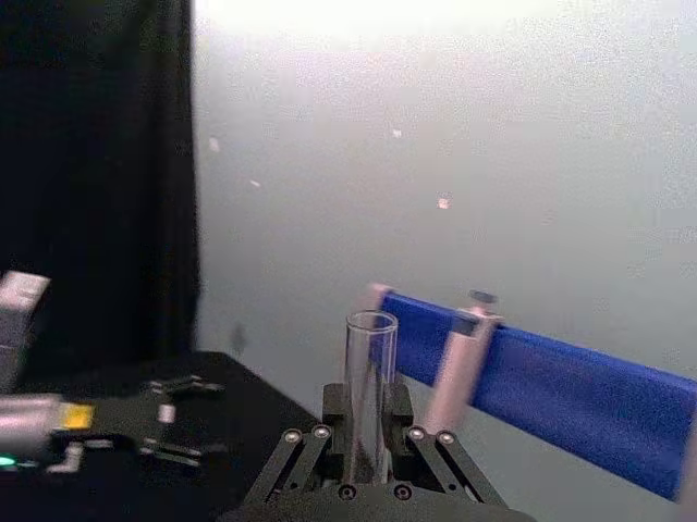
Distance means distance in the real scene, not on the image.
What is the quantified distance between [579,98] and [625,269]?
0.16 metres

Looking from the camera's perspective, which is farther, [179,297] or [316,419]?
[179,297]

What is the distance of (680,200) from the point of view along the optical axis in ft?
1.09

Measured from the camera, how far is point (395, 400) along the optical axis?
146 millimetres

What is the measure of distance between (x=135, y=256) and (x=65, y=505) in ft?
1.93

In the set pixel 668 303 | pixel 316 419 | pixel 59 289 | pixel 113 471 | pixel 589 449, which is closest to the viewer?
pixel 589 449

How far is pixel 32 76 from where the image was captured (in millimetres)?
796

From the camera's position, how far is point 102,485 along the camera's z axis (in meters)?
0.50

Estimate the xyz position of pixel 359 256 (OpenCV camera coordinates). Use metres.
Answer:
(0.020, -0.007, 0.613)

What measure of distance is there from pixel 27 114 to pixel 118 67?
0.20m

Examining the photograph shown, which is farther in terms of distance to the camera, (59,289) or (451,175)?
(59,289)

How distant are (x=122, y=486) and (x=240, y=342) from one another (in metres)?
0.41

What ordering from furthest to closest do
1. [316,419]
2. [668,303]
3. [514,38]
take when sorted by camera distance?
[316,419], [514,38], [668,303]

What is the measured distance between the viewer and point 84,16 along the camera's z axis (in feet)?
2.73

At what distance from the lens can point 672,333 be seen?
340mm

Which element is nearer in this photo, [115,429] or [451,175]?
[115,429]

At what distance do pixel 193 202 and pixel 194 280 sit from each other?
0.18 m

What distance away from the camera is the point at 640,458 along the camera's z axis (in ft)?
0.83

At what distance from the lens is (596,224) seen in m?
0.38

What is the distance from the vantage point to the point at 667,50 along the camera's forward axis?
0.34 m

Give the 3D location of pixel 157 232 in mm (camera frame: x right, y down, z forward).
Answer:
(-431, -67, 977)

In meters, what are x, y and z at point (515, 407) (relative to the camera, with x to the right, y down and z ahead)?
(0.124, 0.107, 0.312)

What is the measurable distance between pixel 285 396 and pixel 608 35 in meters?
0.68
